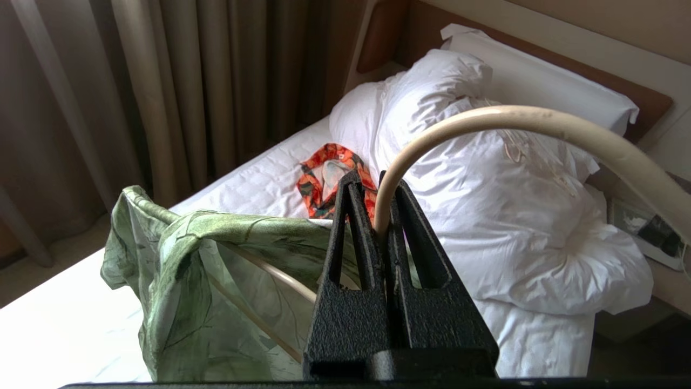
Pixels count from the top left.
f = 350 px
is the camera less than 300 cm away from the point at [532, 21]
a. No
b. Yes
b. Yes
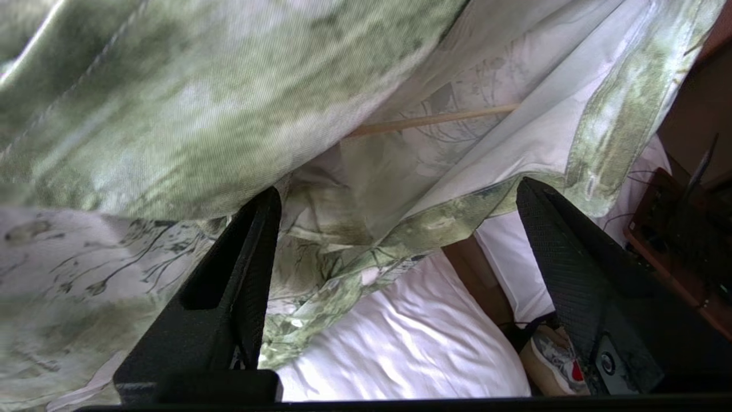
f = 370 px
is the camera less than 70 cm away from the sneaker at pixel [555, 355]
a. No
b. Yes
a. No
